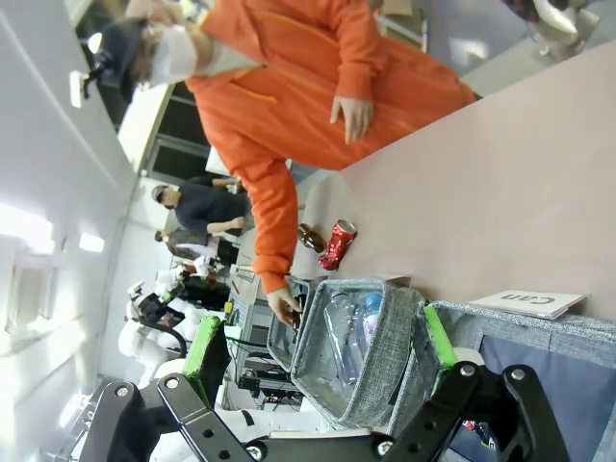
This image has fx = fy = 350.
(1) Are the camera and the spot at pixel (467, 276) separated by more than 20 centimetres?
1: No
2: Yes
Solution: 2
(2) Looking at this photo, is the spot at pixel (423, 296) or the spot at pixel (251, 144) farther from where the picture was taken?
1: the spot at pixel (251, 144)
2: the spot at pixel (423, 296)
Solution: 1
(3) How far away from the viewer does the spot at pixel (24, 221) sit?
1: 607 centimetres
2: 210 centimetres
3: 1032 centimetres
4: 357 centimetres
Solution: 2
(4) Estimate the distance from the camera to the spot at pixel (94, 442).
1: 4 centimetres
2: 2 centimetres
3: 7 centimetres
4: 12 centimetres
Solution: 3
